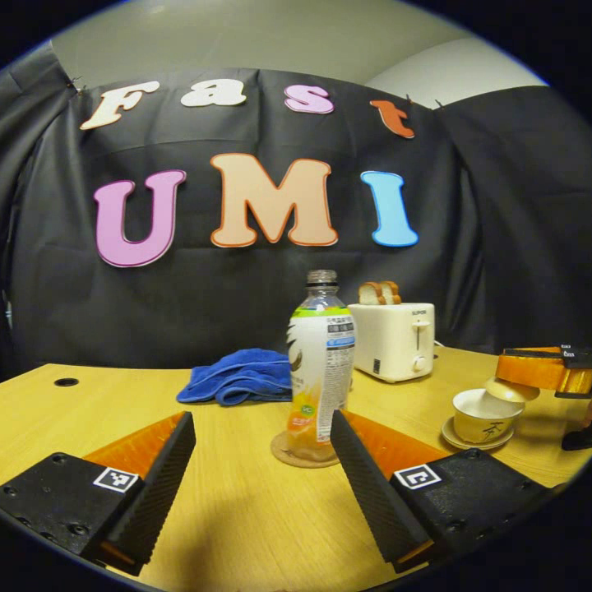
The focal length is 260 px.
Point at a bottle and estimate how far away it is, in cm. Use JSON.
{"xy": [322, 321], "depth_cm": 20.7}
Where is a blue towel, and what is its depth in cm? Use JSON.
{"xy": [249, 375], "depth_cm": 40.3}
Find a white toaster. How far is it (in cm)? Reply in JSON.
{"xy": [391, 326], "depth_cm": 42.4}
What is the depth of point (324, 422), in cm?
21.1
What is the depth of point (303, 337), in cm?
21.1
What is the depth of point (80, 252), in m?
0.609
